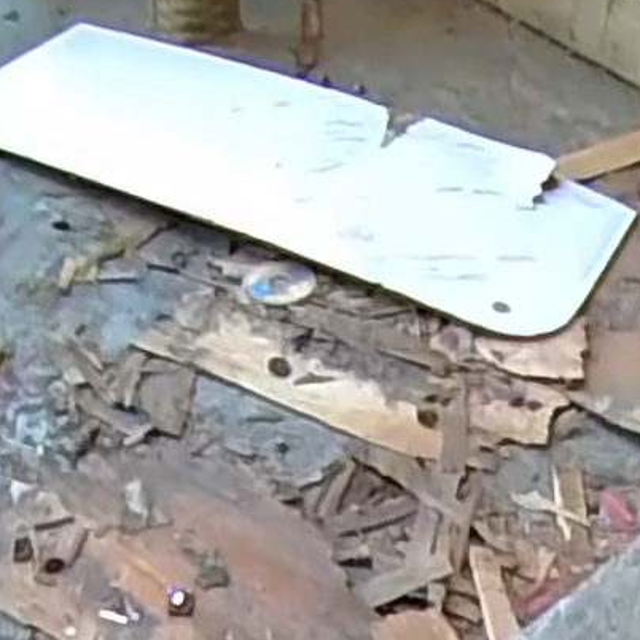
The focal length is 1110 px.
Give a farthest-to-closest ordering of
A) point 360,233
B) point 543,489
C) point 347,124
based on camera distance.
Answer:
point 347,124 > point 360,233 > point 543,489

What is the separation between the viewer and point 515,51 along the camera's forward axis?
3.555 ft

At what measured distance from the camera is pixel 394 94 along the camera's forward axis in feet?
3.394

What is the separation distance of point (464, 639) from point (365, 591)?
6.2 cm

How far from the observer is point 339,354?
782 mm

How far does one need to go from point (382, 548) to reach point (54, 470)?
0.695ft

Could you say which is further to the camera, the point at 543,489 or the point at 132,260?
the point at 132,260

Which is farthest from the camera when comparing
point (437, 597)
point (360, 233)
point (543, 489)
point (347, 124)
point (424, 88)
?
point (424, 88)

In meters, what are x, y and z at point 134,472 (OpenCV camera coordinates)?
(-0.114, 0.094, 0.697)

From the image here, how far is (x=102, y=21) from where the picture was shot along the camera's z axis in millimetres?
1075

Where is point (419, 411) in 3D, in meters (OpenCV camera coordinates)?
(0.067, 0.062, 0.747)

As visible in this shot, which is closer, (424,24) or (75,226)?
(75,226)

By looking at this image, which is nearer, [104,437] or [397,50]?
[104,437]

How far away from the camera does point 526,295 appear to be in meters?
0.829

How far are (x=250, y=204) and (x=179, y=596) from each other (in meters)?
0.332

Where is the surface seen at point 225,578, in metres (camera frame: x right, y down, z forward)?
(-0.054, 0.149, 0.646)

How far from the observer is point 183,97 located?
96.6 centimetres

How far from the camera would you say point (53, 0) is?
1.104m

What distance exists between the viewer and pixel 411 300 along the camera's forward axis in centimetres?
80.8

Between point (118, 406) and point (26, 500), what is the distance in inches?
3.45

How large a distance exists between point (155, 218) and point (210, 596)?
347 millimetres

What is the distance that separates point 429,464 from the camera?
2.362 ft

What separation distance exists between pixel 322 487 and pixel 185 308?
7.39 inches
